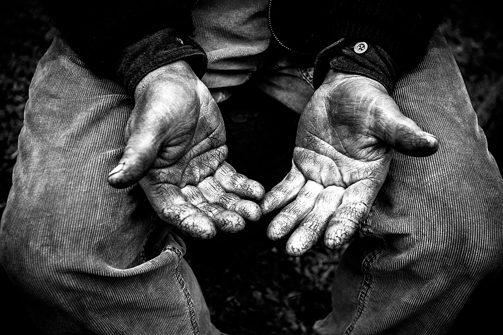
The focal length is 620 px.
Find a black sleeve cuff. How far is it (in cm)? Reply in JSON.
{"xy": [159, 56], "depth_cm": 67.7}
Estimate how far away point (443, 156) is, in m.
0.68
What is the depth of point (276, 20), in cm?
73.5
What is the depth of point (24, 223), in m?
0.65
